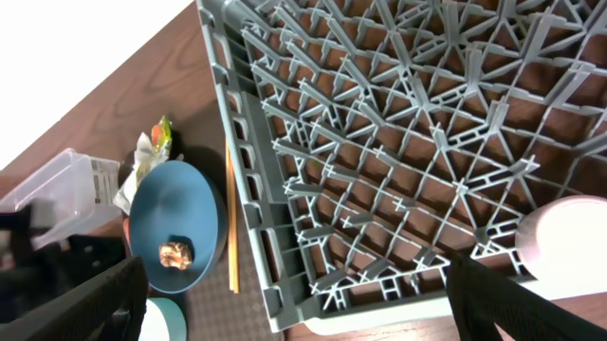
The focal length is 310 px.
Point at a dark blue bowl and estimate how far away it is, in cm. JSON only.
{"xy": [177, 209], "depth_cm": 53.0}
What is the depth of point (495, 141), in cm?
31.4
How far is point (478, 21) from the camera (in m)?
0.332
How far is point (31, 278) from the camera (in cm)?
34.4
